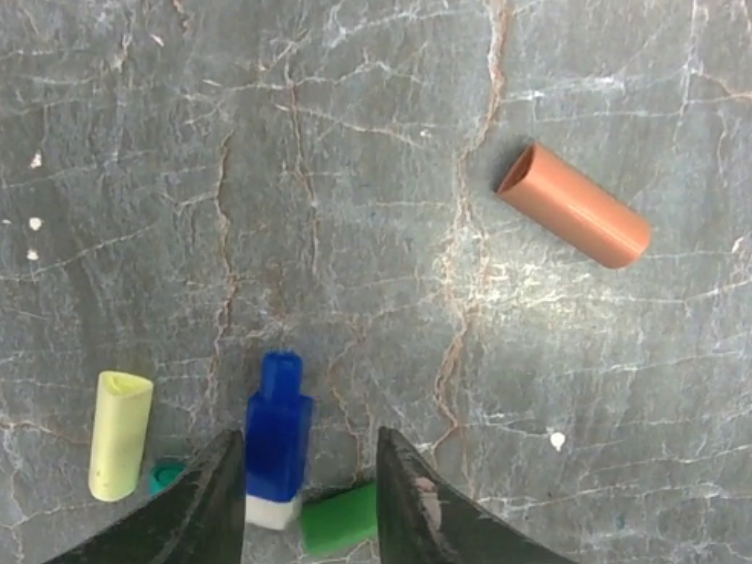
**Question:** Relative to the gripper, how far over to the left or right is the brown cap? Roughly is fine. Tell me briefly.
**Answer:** Around 2 inches to the right.

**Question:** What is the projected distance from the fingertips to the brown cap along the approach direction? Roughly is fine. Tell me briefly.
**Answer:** 1 inch ahead.

